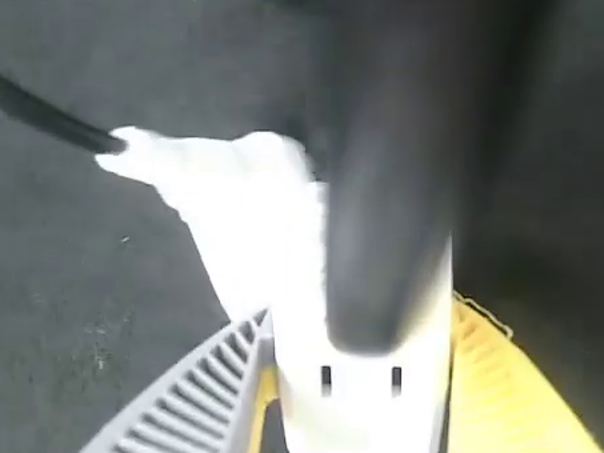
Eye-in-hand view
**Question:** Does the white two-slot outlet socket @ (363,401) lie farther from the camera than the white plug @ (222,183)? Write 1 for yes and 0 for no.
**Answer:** 0

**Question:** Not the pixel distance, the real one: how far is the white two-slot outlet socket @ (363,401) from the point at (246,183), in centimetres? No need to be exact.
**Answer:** 5

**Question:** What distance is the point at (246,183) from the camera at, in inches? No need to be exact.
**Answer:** 5

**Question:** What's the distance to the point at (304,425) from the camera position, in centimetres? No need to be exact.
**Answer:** 11

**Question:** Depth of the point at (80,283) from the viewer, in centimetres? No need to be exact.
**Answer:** 19

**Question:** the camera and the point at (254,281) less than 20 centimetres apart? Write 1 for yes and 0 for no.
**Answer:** 1

